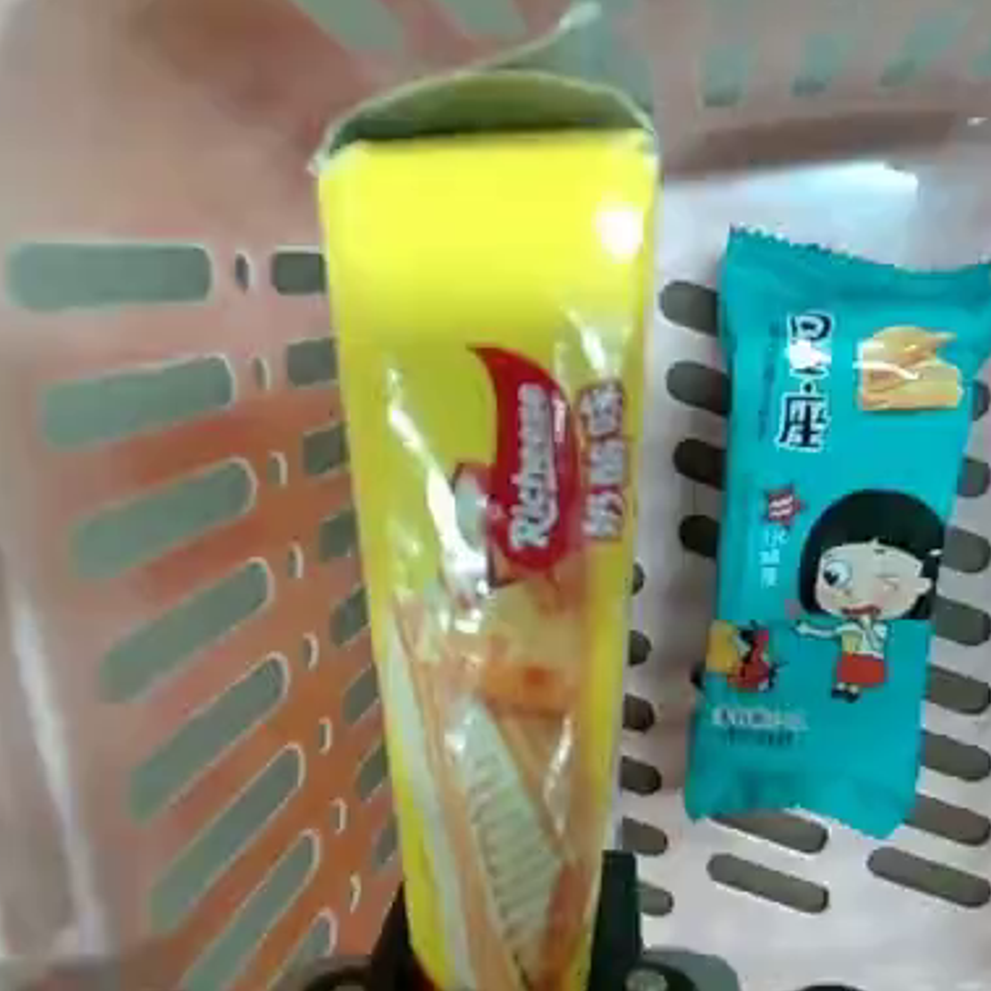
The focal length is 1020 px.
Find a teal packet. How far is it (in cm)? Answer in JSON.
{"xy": [856, 354], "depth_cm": 19.9}
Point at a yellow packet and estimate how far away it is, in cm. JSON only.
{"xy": [485, 249], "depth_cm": 9.6}
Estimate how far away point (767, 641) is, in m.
0.211
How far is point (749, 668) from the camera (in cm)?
21.3
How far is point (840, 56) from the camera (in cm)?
17.1
